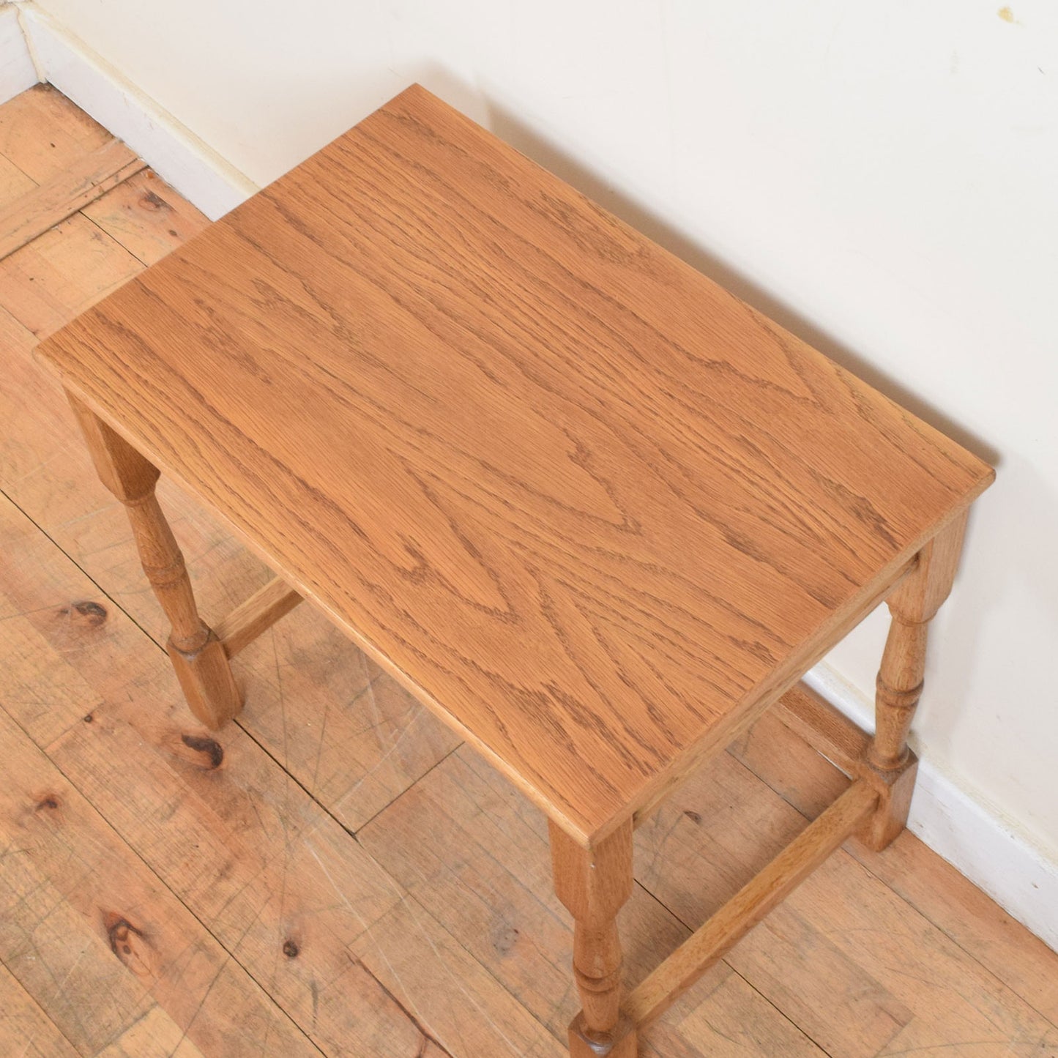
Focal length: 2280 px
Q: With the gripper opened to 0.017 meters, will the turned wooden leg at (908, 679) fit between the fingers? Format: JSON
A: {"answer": false}
